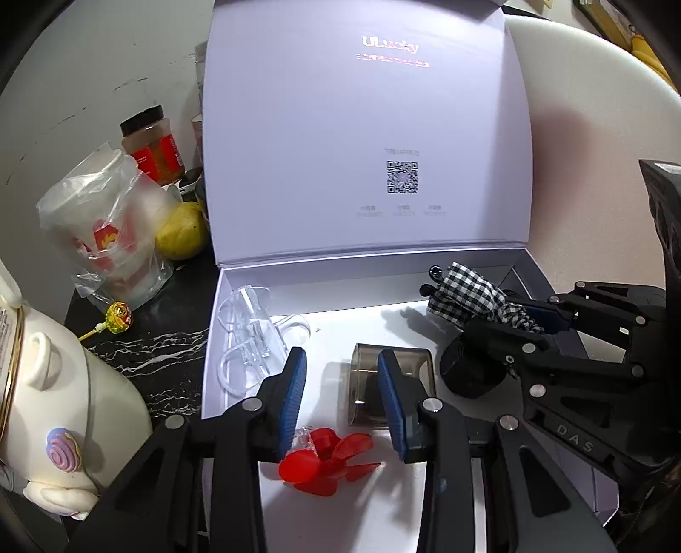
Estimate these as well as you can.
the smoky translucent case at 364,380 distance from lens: 12.7 centimeters
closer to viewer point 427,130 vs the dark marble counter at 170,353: point 427,130
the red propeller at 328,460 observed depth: 10.7 centimeters
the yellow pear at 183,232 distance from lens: 19.9 centimeters
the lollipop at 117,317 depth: 16.2 centimeters
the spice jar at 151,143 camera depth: 21.4 centimeters
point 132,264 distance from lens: 17.4 centimeters
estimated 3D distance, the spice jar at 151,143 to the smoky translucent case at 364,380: 33.2 centimeters
